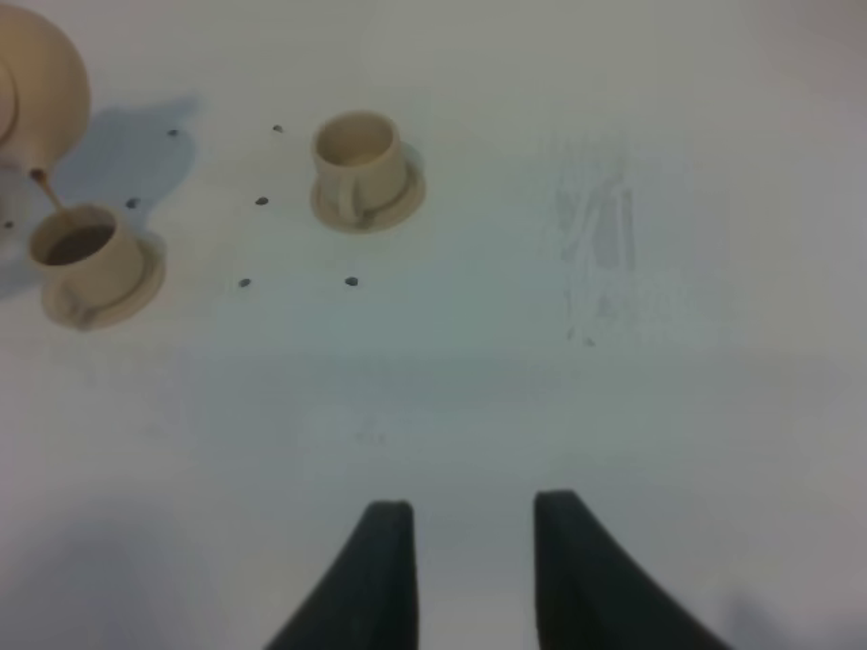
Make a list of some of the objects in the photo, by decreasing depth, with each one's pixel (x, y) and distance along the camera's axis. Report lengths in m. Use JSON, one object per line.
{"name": "beige saucer", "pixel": [394, 213], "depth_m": 0.493}
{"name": "beige cup", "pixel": [365, 175], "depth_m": 0.467}
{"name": "beige saucer", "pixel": [54, 306], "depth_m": 0.458}
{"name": "beige cup", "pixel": [90, 257], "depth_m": 0.438}
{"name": "beige teapot", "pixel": [45, 99], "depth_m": 0.410}

